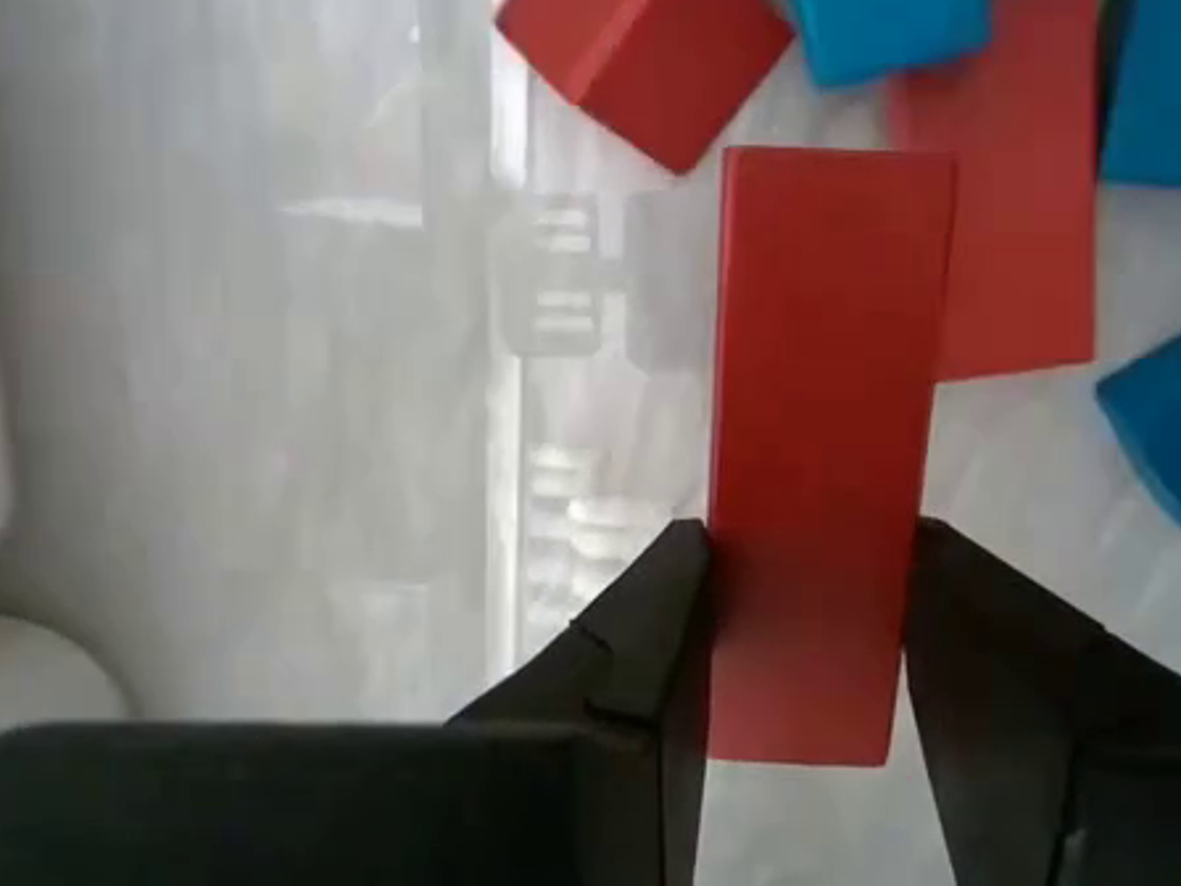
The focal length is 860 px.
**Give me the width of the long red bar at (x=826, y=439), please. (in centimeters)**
2.3 centimeters

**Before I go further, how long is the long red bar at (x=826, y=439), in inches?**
2.8 inches

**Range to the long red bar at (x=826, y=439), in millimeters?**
94 millimeters

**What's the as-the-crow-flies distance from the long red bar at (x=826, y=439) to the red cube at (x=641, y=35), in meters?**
0.072 meters

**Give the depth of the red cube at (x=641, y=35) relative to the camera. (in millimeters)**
127 millimeters

